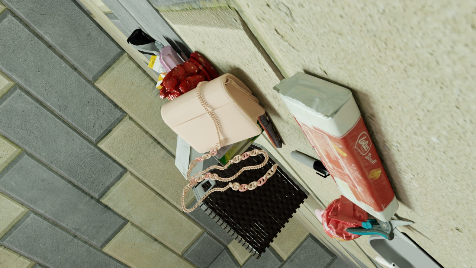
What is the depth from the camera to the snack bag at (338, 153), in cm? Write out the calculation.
Edge pixels: (298, 72), (392, 216)
Real size across the view: about 19.4 cm
Size in the image = sqrt((392 - 298)^2 + (216 - 72)^2) = 172 px
Focal length: about 340 px
Distance = focal length * real size / size in the image = 340 * 19.4 / 172 = 38.3 cm
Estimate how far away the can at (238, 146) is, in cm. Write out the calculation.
Edge pixels: (218, 161), (262, 127)
Real size across the view: about 10.9 cm
Size in the image = sqrt((262 - 218)^2 + (161 - 127)^2) = 56 px
Distance = focal length * real size / size in the image = 340 * 10.9 / 56 = 66.2 cm
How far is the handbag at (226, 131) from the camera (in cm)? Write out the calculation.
Edge pixels: (221, 75), (247, 191)
Real size across the view: about 18.9 cm
Size in the image = sqrt((247 - 221)^2 + (191 - 75)^2) = 119 px
Distance = focal length * real size / size in the image = 340 * 18.9 / 119 = 54.0 cm
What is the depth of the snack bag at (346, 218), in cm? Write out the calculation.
Edge pixels: (323, 211), (360, 236)
Real size across the view: about 8.7 cm
Size in the image = sqrt((360 - 323)^2 + (236 - 211)^2) = 45 px
Distance = focal length * real size / size in the image = 340 * 8.7 / 45 = 65.7 cm
